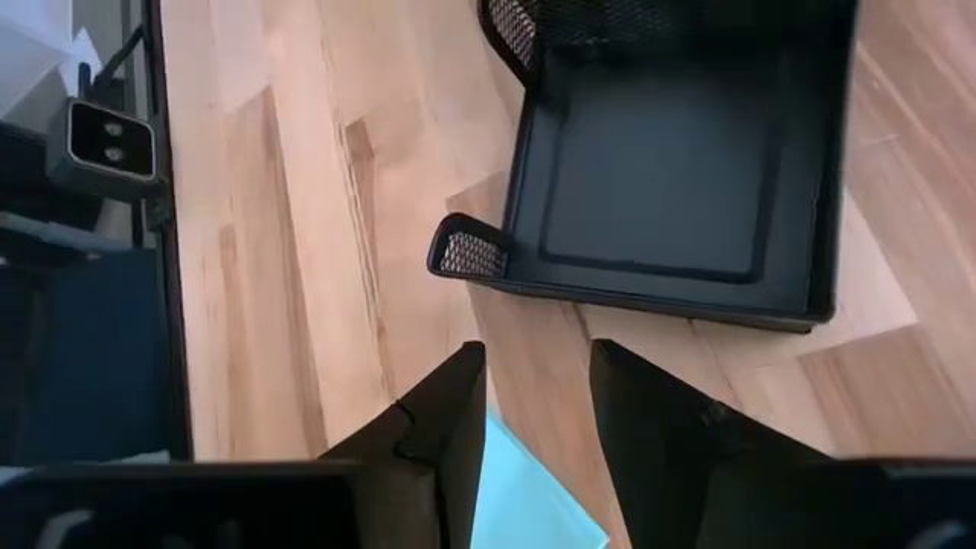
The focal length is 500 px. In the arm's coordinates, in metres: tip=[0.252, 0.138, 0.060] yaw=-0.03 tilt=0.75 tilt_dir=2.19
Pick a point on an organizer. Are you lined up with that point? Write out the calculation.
Organizer: pixel (670, 168)
Going straight down, the gripper lands at: (628, 368)
Error right in the image ≈ 0.018 m
Error up in the image ≈ 0.068 m
Image right, in the arm's axes = (cos(yaw), sin(yaw)) = (cos(-0.03), sin(-0.03)) = (1.000, -0.030)
Image up, in the arm's axes = (-sin(yaw), cos(yaw)) = (0.030, 1.000)
Move = error right · image right + error up · image up = 0.018 · (1.000, -0.030) + 0.068 · (0.030, 1.000) = (0.020, 0.067) m
Goal = tip + move = (0.252, 0.138) + (0.020, 0.067) = (0.272, 0.205) m
Distance to move = √(0.020² + 0.067²) = 0.070 m
Lined up (within 0.02 m)? 0.070 ≥ 0.02, so no
